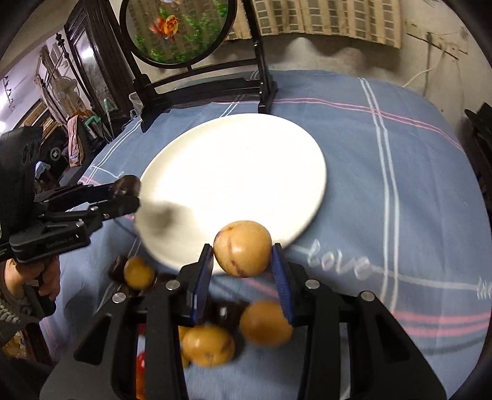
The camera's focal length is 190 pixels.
Between the pale fruit at (243, 243) and the white plate at (255, 167), how far is it? Answer in a sentence.
Answer: Measured in 3D, the distance from the white plate at (255, 167) to the pale fruit at (243, 243) is 6.4 inches.
For a 3 inches opening, is the pale fruit at (243, 243) narrow enough? Return a boolean.
Answer: True
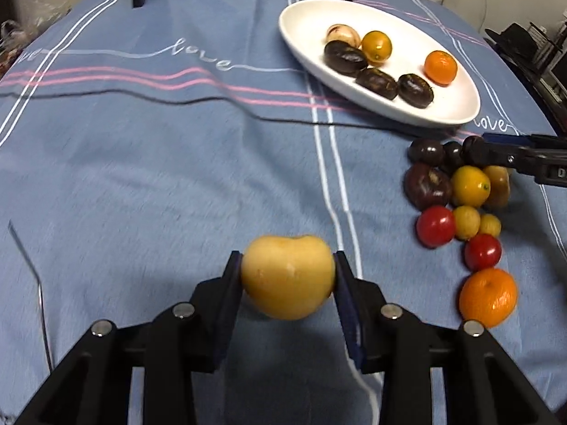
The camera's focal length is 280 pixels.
Between the yellow fruit at (287, 276) and the white plate at (305, 22), how far is it? Answer in a sentence.
Answer: Measured in 3D, the distance from the white plate at (305, 22) to the yellow fruit at (287, 276) is 12.4 inches.
For a 3 inches opening, is the yellow fruit at (287, 276) narrow enough? Return a boolean.
Answer: True
